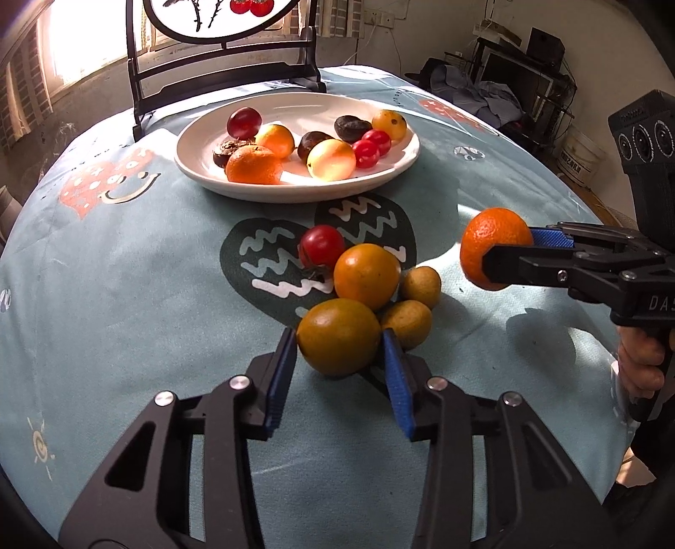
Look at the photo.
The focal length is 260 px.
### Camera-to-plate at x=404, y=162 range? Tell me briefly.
The plate at x=404, y=162 sits 19.7 centimeters from the camera.

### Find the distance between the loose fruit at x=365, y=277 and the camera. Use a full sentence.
The estimated depth of the loose fruit at x=365, y=277 from the camera is 13.2 centimeters.

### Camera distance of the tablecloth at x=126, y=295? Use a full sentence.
Looking through the camera, the tablecloth at x=126, y=295 is about 13.5 centimeters away.

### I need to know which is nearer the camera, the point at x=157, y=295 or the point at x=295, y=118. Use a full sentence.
Depth-wise, of the point at x=157, y=295 and the point at x=295, y=118, the nearer is the point at x=157, y=295.

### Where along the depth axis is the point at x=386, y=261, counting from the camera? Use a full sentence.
Seen from the camera, the point at x=386, y=261 lies at a depth of 13.9 centimeters.

